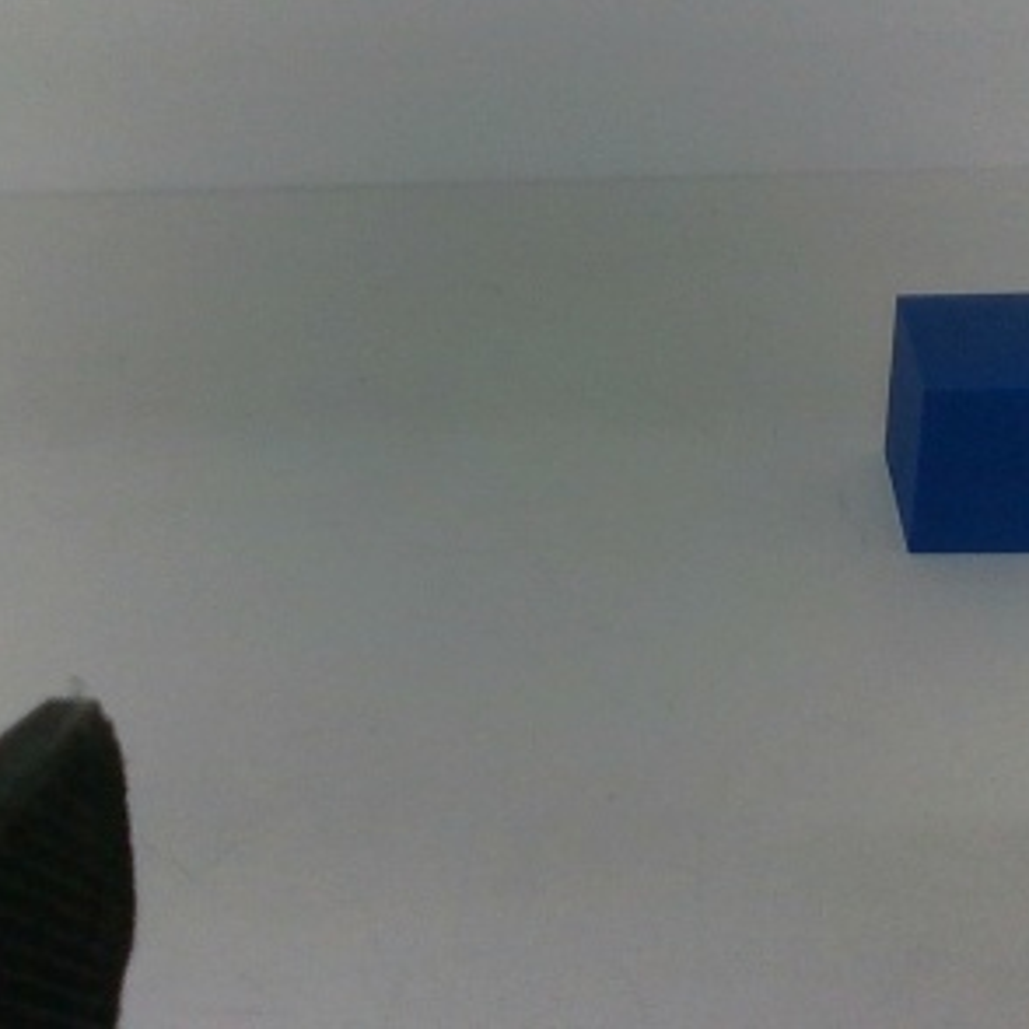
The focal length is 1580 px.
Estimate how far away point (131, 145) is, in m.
0.65
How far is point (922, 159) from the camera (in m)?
0.63
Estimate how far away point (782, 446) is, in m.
0.47
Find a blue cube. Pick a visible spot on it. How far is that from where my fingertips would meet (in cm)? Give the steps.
Where the fingertips would meet: at (613, 817), depth ≈ 11.9 cm
Blue cube: at (1009, 379), depth ≈ 39.0 cm
Ahead = object depth − fingertip depth = 39.0 − 11.9 = 27.1 cm
Right of the fingertips ≈ 11.2 cm
Down from the fingertips ≈ -3.6 cm
Total distance = √(ahead² + right² + down²) = √(27.1² + 11.2² + (-3.6)²) = 29.5 cm
